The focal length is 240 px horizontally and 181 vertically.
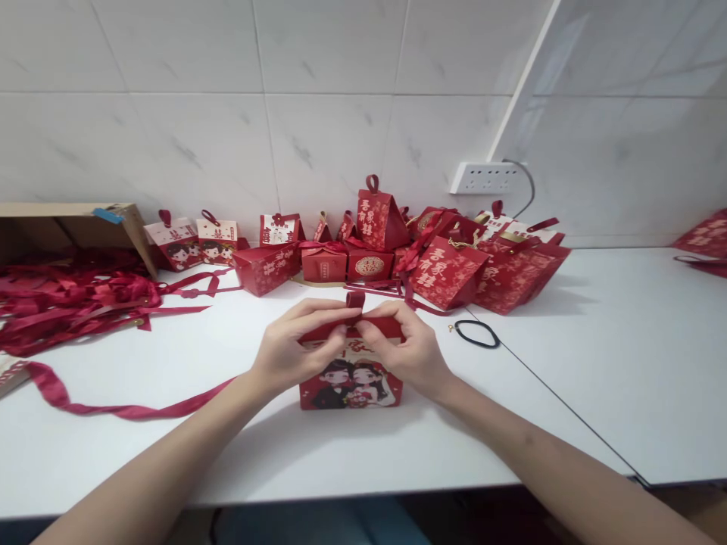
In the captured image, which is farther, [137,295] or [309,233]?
[309,233]

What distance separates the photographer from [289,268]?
0.510 meters

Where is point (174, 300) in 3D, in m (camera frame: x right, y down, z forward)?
(-0.364, 0.072, 0.406)

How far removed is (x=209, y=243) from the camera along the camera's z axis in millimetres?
529

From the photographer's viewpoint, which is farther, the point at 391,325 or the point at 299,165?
the point at 299,165

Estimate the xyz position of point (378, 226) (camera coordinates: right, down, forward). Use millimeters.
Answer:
(26, -122, 491)

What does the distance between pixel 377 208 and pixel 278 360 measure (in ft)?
1.314

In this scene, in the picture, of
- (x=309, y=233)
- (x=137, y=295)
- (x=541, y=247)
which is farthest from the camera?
(x=309, y=233)

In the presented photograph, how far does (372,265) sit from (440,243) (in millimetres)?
136

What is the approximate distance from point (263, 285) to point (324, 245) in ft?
0.536

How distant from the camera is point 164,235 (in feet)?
1.543

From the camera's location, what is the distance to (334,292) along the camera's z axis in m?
0.481

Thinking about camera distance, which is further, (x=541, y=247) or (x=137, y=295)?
(x=541, y=247)

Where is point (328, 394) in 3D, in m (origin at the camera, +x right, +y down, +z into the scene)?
(-0.039, 0.174, 0.252)

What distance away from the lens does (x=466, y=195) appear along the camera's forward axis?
64.3 cm

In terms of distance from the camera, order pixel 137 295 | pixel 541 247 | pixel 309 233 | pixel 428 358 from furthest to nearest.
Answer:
pixel 309 233 → pixel 541 247 → pixel 137 295 → pixel 428 358

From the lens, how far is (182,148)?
44.2 centimetres

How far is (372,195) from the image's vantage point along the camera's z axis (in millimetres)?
472

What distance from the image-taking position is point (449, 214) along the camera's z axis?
1.539 ft

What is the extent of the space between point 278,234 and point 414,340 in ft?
1.490

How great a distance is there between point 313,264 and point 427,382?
1.110ft

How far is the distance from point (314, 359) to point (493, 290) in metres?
0.386

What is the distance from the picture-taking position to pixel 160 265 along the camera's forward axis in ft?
1.649
